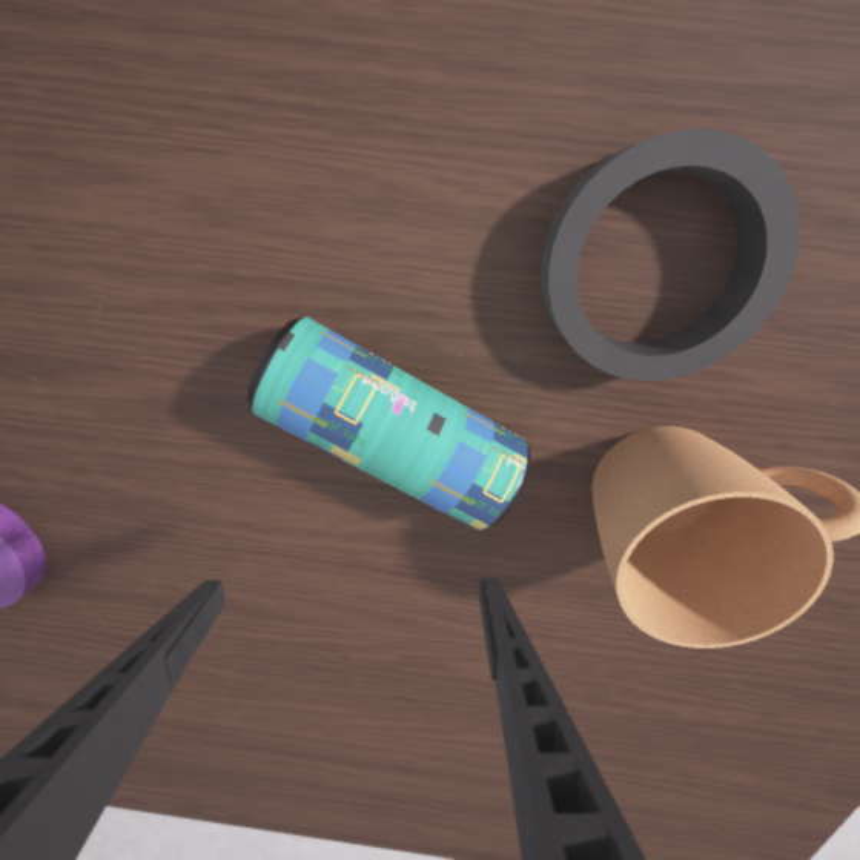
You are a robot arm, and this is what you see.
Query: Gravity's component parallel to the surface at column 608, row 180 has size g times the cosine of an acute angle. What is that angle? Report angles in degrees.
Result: 90
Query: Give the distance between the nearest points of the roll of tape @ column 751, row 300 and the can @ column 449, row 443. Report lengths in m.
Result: 0.049
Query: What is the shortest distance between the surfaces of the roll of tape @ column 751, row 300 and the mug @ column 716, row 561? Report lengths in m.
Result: 0.033
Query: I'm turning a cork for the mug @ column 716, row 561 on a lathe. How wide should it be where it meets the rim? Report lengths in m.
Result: 0.081
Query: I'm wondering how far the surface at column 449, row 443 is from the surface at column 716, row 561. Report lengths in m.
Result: 0.162
